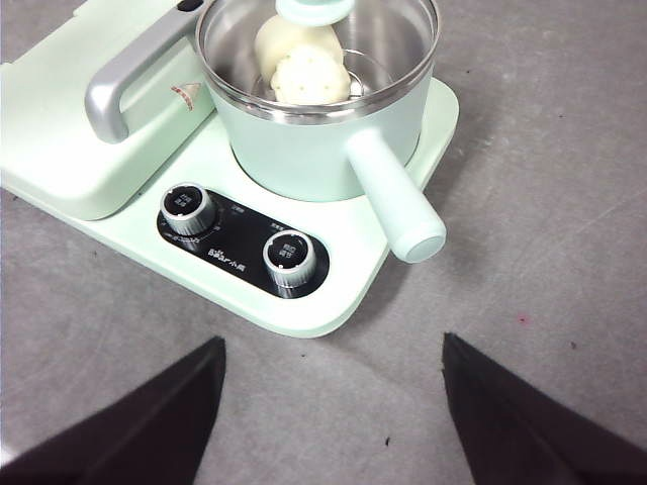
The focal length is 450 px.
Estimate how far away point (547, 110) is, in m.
0.447
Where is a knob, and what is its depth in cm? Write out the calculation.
Pixel: (288, 252)
Opposite edges: (283, 231), (296, 286)
Size in the image = √((296 - 283)² + (286 - 231)²) = 57 px
Real size ≈ 3.7 cm
Depth = focal length · real size / size in the image = 450 · 3.7 / 57 = 29.2 cm
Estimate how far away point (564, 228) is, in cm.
37.8
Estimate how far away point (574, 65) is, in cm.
47.8
